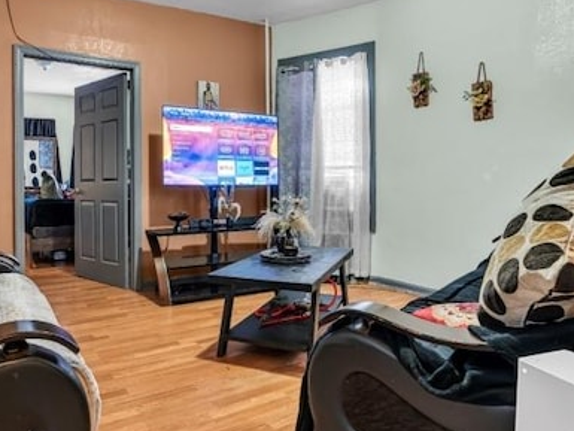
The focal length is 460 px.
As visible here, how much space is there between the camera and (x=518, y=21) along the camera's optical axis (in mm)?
3371

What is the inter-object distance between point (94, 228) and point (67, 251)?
154 centimetres

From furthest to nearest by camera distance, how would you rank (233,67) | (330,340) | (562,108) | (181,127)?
(233,67) > (181,127) > (562,108) > (330,340)

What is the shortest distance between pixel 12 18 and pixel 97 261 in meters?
2.32

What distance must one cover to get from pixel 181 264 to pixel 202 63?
2.01 m

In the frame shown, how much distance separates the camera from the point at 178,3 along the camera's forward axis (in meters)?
4.15

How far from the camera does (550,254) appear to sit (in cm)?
111

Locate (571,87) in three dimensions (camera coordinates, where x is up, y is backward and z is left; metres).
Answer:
(0.83, -3.12, -1.78)

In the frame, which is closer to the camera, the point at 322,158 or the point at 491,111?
the point at 491,111

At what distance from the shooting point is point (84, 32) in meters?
3.74

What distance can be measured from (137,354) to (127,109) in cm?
236

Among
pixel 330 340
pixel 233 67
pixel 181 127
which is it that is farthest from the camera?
pixel 233 67

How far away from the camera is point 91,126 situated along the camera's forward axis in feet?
14.5

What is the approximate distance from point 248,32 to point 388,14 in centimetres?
145

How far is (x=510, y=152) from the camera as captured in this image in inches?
137

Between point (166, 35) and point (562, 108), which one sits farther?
point (166, 35)

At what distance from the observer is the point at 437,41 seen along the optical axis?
12.7 ft

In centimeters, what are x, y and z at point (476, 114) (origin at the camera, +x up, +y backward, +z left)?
(79, -366, -142)

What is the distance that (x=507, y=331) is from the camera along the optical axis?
1.15m

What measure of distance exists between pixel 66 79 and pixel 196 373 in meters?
5.88

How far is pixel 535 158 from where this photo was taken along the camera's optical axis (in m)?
3.34

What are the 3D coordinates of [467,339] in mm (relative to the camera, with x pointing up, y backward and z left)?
(-282, -1149, -408)

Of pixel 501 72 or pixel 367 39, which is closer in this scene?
pixel 501 72
